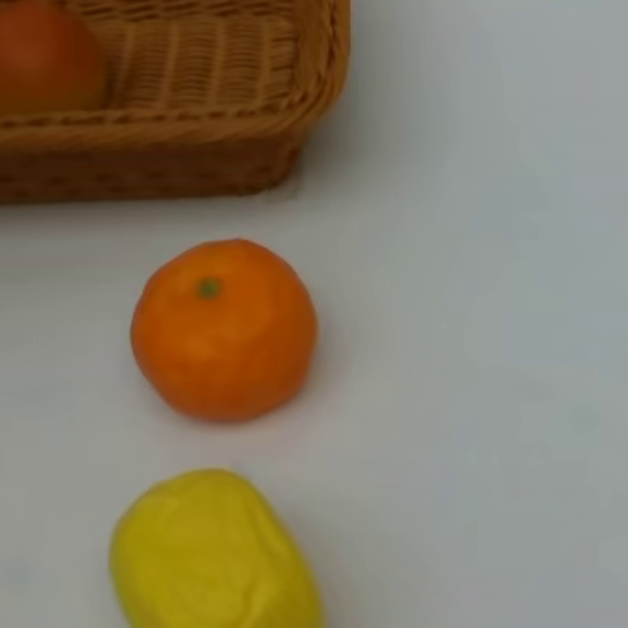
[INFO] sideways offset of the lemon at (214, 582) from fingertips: 5 cm left
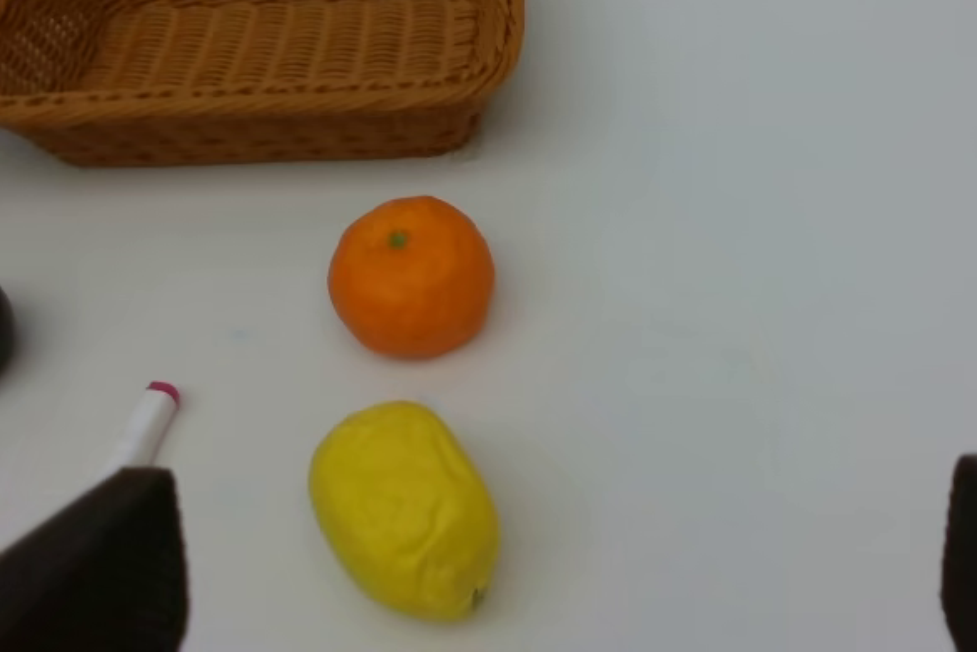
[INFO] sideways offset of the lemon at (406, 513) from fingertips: 5 cm left
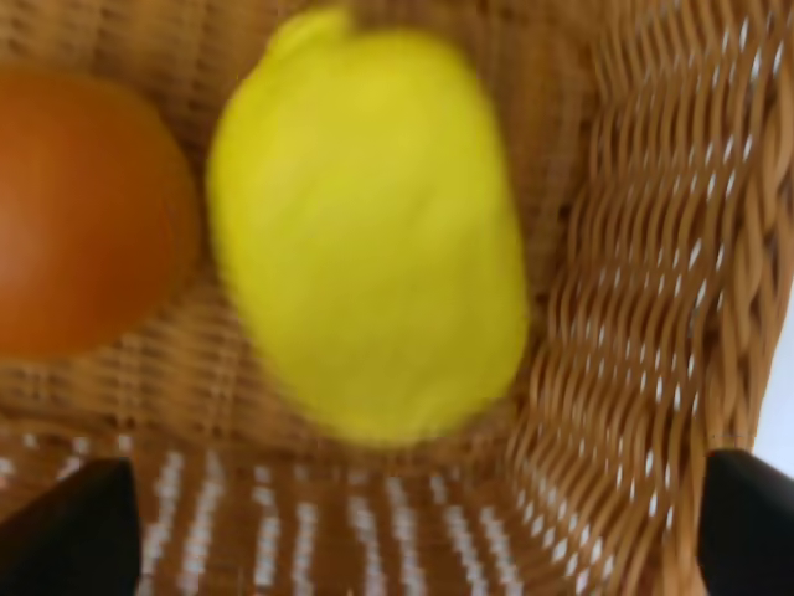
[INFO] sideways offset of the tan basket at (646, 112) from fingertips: 7 cm right
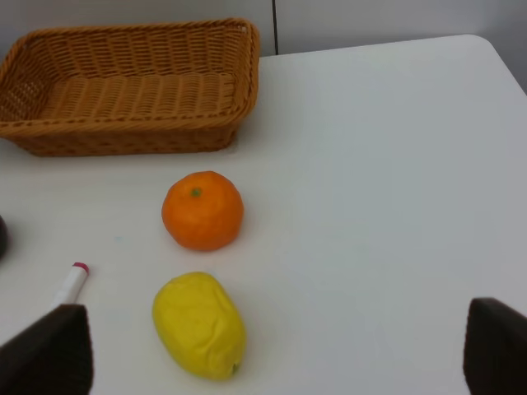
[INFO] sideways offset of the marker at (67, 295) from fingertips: 17 cm left
